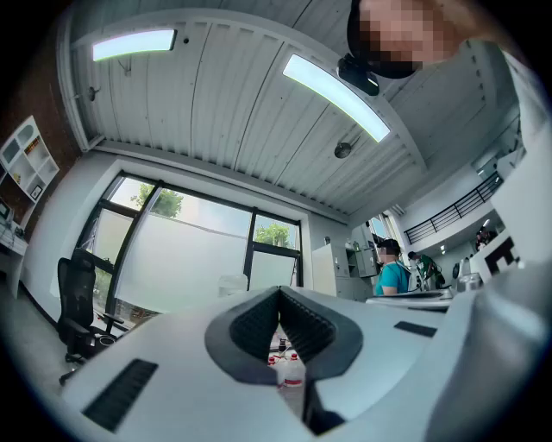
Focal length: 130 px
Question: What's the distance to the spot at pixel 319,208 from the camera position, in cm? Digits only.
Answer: 237.0

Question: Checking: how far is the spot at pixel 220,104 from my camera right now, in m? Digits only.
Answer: 1.077

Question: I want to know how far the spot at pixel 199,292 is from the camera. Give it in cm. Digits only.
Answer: 134.3

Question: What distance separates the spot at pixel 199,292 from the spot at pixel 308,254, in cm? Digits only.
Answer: 161.2

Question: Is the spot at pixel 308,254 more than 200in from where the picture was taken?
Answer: no

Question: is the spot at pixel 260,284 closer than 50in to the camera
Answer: no

